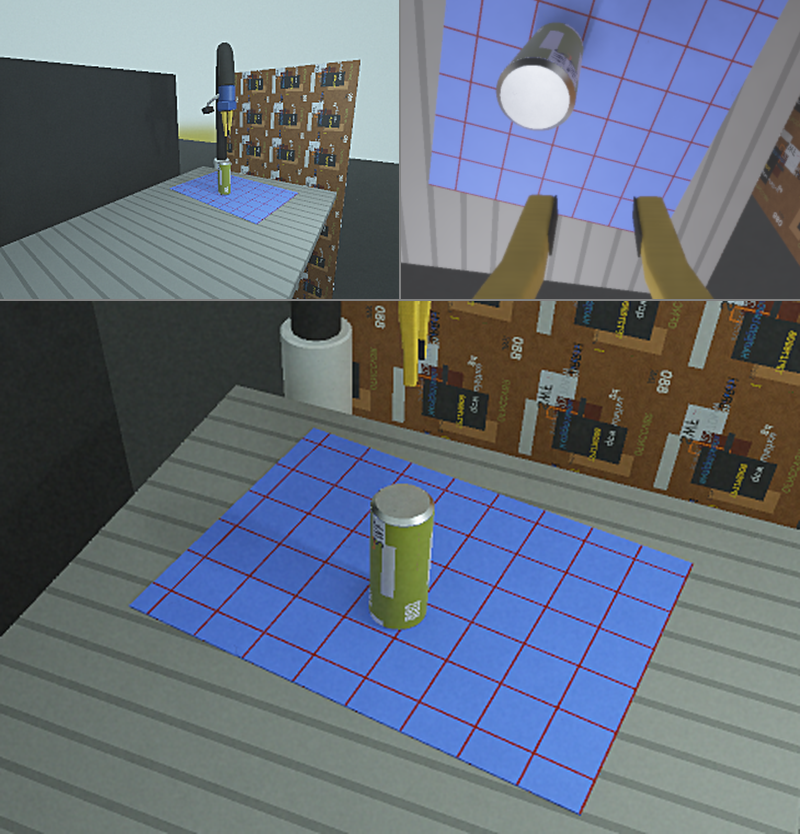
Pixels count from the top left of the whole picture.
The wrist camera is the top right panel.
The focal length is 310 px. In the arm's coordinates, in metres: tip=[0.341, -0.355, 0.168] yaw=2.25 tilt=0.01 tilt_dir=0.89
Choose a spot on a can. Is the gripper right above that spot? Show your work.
Can: at (542, 79)
Going straight down, the gripper lands at: (596, 46)
Offset right in the image: about -0.035 m
Offset up in the image: about 0.011 m (measured in the arm's xy plane; from this camera angle, the point appears below the landing spot)
Image right, in the arm's axes = (cos(yaw), sin(yaw)) = (cos(2.25), sin(2.25)) = (-0.628, 0.778)
Image up, in the arm's axes = (-sin(yaw), cos(yaw)) = (-0.778, -0.628)
Move = offset right * image right + offset up * image up = -0.035 * (-0.628, 0.778) + 0.011 * (-0.778, -0.628) = (0.013, -0.034) m
Target = tip + move = (0.341, -0.355) + (0.013, -0.034) = (0.354, -0.389) m
Length of the move = sqrt(0.013^2 + (-0.034)^2) = 0.036 m
Lined up (within 0.02 m)? 0.036 >= 0.02, so no
